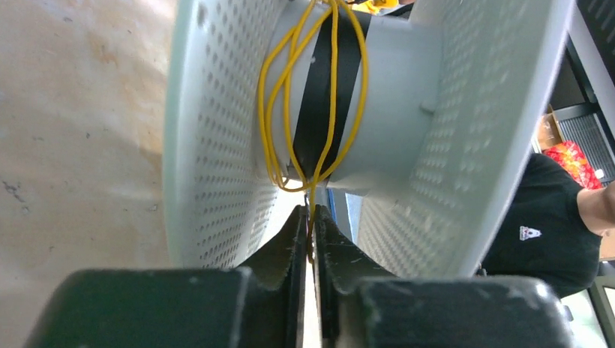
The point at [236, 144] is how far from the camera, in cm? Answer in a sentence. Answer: The camera is separated from the point at [236, 144] by 11.0 centimeters.
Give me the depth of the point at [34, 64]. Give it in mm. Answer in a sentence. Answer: The distance from the camera to the point at [34, 64] is 115 millimeters.
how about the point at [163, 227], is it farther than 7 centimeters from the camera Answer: yep
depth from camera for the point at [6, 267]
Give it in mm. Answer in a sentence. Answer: From the viewpoint of this photo, the point at [6, 267] is 96 millimeters away.
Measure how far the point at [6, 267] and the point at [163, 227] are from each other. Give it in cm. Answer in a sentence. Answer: The real-world distance between the point at [6, 267] and the point at [163, 227] is approximately 6.0 centimeters.
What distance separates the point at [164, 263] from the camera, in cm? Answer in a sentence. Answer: From the viewpoint of this photo, the point at [164, 263] is 14.8 centimeters away.
